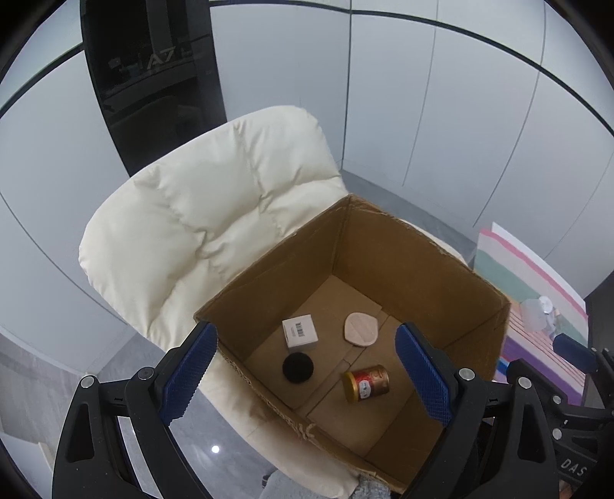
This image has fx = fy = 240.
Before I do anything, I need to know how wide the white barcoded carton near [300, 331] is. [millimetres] 52 mm
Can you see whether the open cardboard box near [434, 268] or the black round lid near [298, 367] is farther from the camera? The black round lid
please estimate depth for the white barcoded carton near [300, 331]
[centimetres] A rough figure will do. 38 cm
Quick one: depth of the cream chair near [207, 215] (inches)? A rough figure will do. 14 in
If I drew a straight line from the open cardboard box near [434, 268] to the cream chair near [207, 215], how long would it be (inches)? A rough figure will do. 14 in
